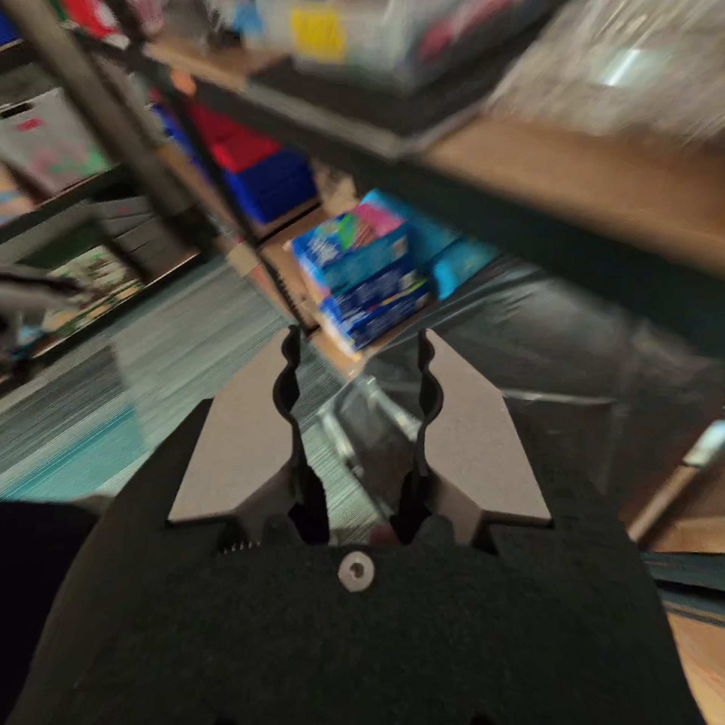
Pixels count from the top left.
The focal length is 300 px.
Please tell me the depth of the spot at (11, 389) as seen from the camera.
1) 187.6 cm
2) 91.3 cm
1
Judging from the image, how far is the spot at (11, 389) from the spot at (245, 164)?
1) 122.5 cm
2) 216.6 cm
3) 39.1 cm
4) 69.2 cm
2
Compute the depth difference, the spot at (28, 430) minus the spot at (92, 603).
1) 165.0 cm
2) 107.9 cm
1
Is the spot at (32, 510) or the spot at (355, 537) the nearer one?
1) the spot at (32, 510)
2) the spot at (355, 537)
1
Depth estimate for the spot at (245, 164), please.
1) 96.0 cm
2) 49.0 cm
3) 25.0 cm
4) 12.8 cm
1
